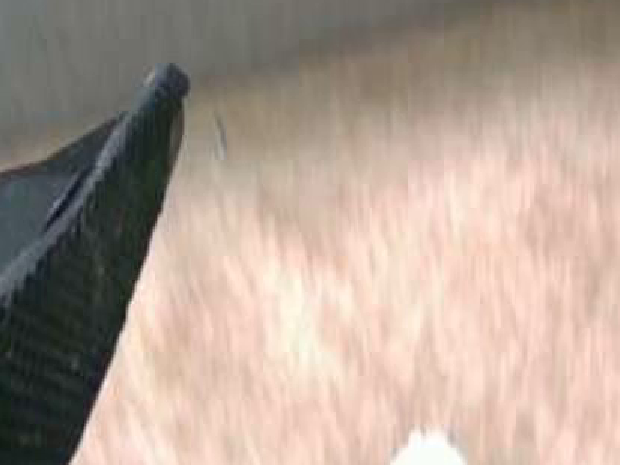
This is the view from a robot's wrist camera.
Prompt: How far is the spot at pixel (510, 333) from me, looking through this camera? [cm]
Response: 34.4 cm.

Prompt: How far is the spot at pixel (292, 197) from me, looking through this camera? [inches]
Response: 15.4 in.

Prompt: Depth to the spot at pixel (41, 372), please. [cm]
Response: 8.9 cm.

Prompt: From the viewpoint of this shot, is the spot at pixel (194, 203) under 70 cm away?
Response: Yes.

